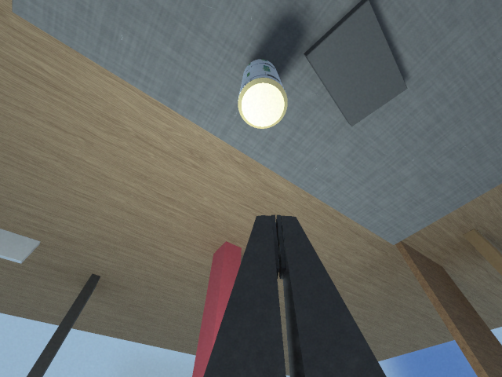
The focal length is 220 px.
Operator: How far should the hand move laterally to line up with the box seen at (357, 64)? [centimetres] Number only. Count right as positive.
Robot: 12.9
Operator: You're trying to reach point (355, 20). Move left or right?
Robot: right
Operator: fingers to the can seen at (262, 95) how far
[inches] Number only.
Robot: 6.4
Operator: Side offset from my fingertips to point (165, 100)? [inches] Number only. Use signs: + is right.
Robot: -6.3
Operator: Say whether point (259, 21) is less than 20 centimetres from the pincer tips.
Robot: no
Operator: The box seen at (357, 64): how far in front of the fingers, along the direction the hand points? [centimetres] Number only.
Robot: 27.5
